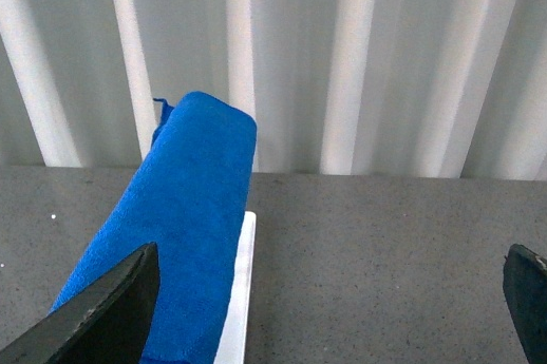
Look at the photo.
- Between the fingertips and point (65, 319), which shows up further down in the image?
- In the image, point (65, 319) appears further down.
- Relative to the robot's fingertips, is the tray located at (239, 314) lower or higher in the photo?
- The tray located at (239, 314) is lower in the photo.
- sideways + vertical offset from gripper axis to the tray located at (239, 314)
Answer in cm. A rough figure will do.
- Go 6 centimetres left and 28 centimetres down.
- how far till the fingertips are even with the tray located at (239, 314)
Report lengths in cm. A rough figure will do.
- Roughly 23 centimetres.
